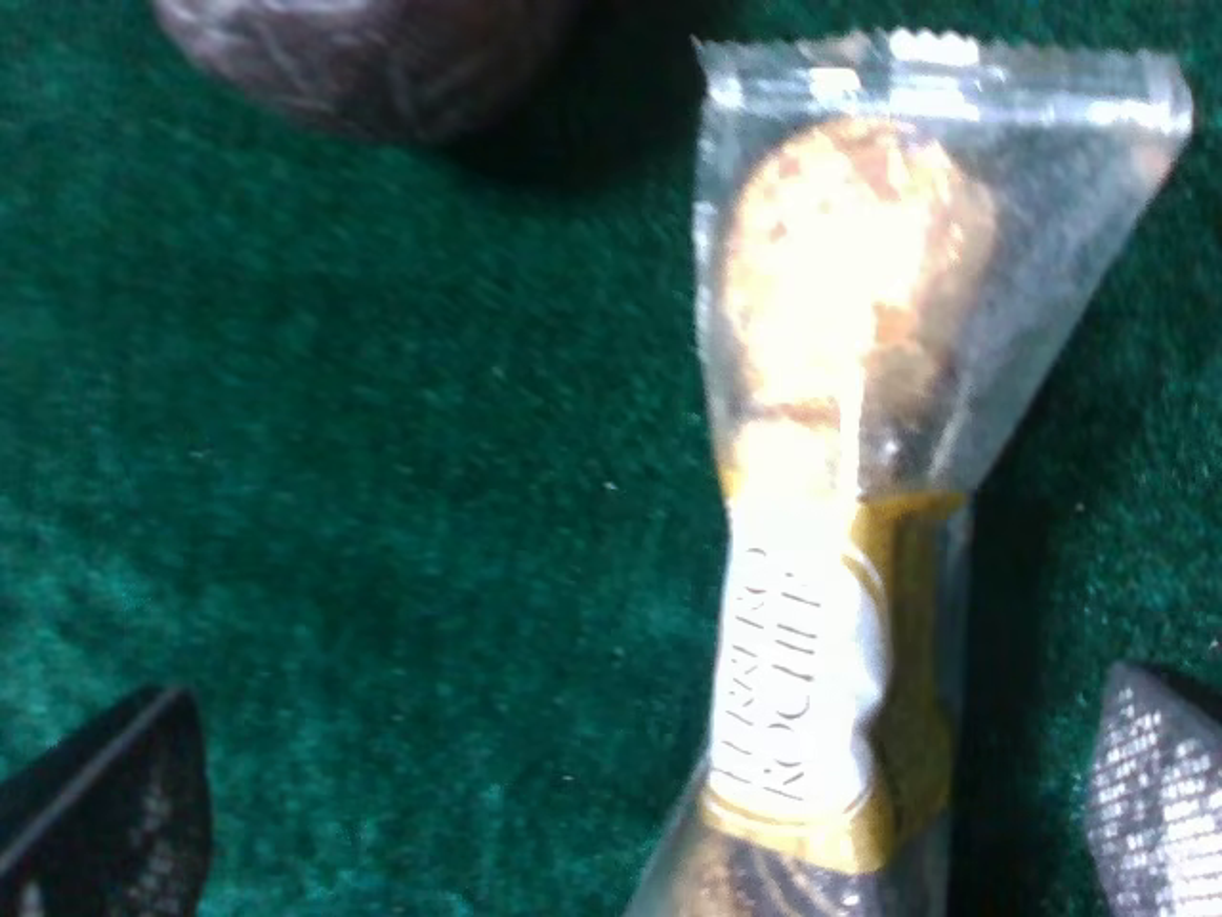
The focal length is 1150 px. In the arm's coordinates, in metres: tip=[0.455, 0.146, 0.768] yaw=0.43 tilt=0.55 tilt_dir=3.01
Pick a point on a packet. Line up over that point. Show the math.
Packet: at (919, 199)
Where the gripper would land: (689, 731)
Offset right in the image ≈ 0.025 m
Offset up in the image ≈ 0.057 m
Image right, in the arm's axes = (cos(yaw), sin(yaw)) = (cos(0.43), sin(0.43)) = (0.909, 0.417)
Image up, in the arm's axes = (-sin(yaw), cos(yaw)) = (-0.417, 0.909)
Move = offset right × image right + offset up × image up = 0.025 × (0.909, 0.417) + 0.057 × (-0.417, 0.909) = (-0.001, 0.062) m
Target = tip + move = (0.455, 0.146) + (-0.001, 0.062) = (0.454, 0.208) m
Length of the move = √((-0.001)² + 0.062²) = 0.062 m
Lined up to begin with (within 0.02 m)? 0.062 ≥ 0.02, so no
